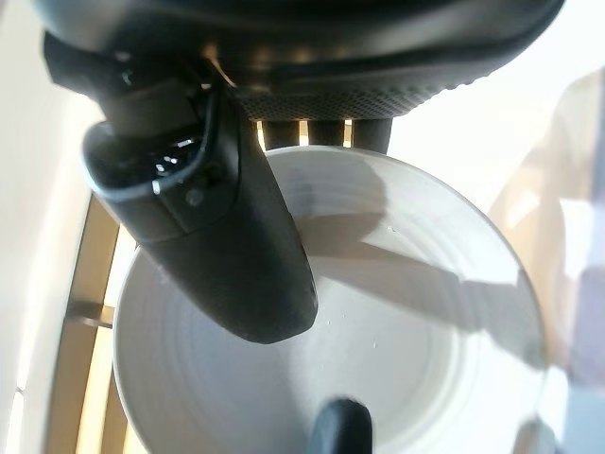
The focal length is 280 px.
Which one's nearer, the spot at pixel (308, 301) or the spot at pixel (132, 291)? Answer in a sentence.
Of the spot at pixel (308, 301) and the spot at pixel (132, 291), nearest the camera position is the spot at pixel (308, 301).
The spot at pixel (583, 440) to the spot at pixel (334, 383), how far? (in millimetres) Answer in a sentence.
The spot at pixel (583, 440) and the spot at pixel (334, 383) are 106 millimetres apart.
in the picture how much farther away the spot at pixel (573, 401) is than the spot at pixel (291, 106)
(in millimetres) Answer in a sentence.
The camera's distance to the spot at pixel (573, 401) is greater than its distance to the spot at pixel (291, 106) by 60 millimetres.
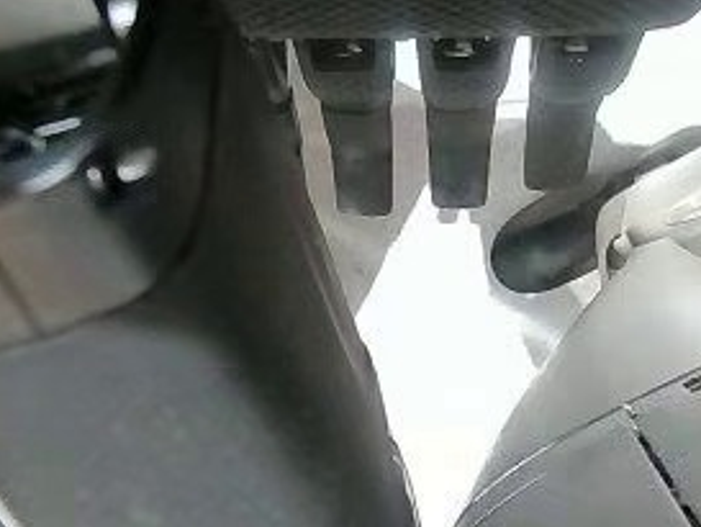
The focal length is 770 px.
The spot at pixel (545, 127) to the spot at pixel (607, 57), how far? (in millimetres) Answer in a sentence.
The spot at pixel (545, 127) and the spot at pixel (607, 57) are 27 millimetres apart.
